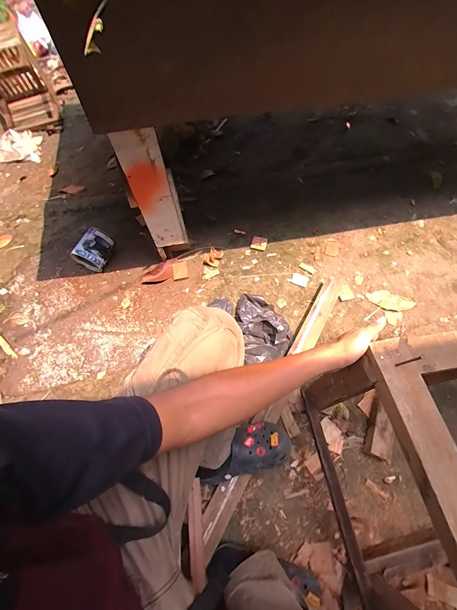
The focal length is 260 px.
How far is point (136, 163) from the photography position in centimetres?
64.5

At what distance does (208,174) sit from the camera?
3.889 ft

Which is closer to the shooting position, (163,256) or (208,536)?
(208,536)

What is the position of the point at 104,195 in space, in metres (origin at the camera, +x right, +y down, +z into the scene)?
(-0.568, -0.503, 1.197)

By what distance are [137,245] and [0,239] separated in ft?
1.79

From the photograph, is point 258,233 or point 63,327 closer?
point 63,327

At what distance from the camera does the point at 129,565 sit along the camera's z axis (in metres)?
0.34

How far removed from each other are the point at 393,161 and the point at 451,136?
38.3 centimetres

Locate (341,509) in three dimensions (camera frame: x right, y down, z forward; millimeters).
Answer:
(259, 471, 600)

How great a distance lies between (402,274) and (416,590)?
2.925ft

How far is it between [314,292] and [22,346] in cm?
103.6

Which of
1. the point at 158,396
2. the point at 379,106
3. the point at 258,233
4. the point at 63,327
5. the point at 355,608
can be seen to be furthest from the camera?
the point at 379,106

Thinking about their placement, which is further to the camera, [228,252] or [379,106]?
[379,106]

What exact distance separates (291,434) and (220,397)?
512 mm

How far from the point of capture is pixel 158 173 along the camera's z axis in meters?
0.68

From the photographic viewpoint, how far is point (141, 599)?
13.23 inches

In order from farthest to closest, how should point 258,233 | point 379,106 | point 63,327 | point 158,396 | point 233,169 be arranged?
point 379,106 → point 233,169 → point 258,233 → point 63,327 → point 158,396

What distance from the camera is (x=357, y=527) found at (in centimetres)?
64.9

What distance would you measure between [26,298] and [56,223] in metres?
0.35

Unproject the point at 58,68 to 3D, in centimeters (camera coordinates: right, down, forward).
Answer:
(-110.8, -154.3, 170.3)

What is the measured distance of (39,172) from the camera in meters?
1.26

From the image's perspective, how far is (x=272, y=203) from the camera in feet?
3.71

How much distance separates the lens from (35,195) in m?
1.20
